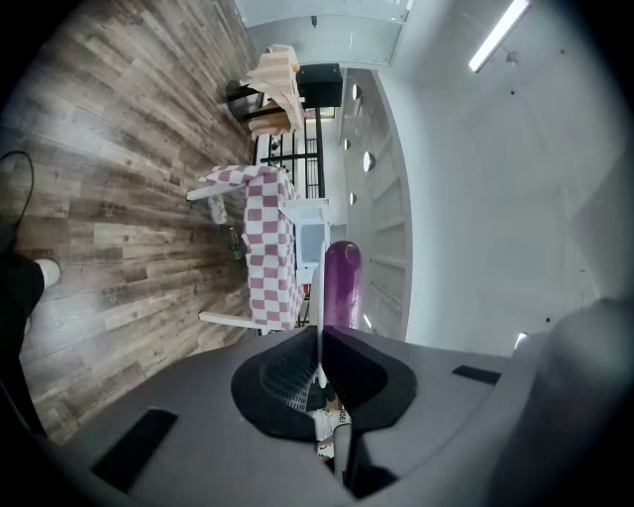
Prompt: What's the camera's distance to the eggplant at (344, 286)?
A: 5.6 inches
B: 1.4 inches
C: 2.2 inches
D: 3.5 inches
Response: A

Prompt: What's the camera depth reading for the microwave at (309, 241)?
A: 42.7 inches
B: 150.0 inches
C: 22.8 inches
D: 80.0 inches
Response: A

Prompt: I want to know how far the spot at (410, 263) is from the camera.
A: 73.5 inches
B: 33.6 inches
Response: A

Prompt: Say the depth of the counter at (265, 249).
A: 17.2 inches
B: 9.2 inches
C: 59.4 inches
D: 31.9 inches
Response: D

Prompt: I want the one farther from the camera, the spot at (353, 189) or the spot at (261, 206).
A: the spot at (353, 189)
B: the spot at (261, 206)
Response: A

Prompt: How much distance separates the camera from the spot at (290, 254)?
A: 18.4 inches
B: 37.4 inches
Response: B

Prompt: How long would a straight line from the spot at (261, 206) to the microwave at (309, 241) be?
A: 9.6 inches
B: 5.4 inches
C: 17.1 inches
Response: C

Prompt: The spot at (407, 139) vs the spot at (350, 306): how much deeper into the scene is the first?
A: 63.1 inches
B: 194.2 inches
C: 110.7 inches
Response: A

